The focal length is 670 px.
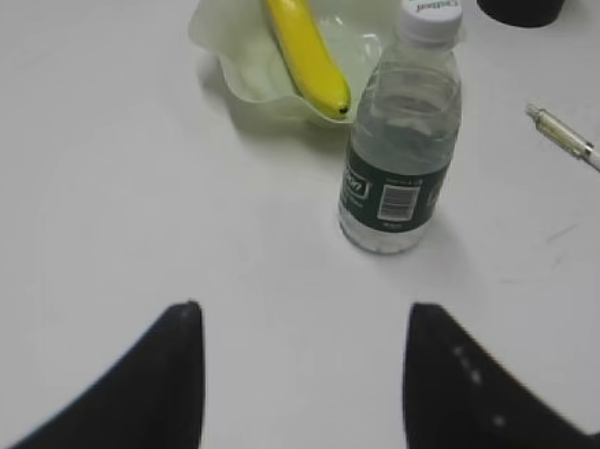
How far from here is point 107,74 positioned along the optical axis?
1.738 feet

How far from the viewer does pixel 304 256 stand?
1.406ft

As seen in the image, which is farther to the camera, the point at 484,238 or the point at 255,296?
the point at 484,238

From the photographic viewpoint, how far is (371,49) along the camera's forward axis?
0.565 m

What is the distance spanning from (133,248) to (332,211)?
132mm

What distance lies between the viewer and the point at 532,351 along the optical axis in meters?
0.398

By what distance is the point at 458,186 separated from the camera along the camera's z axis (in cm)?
47.4

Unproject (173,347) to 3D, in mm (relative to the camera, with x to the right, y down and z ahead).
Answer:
(-18, 18, 100)

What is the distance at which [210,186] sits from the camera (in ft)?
1.511

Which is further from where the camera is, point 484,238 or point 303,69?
point 303,69

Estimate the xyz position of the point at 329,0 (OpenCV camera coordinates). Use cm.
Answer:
(2.6, -19.6, 57.7)

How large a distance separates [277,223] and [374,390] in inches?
4.94

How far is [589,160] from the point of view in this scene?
49.8 centimetres

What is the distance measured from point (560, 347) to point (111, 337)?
257mm

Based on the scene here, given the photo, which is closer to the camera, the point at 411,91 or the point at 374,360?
the point at 411,91

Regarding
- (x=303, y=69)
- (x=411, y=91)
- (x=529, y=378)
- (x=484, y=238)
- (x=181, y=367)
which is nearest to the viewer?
(x=181, y=367)

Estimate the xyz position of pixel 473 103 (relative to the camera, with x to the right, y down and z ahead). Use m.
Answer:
(0.137, -0.096, 0.531)

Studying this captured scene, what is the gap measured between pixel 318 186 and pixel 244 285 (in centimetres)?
9.4

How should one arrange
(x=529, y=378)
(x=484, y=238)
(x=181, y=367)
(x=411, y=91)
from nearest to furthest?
(x=181, y=367) < (x=411, y=91) < (x=529, y=378) < (x=484, y=238)

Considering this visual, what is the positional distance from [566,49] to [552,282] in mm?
253

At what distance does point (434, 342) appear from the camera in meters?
0.103

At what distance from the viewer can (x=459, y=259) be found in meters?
0.435

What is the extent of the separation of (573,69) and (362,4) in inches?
7.31
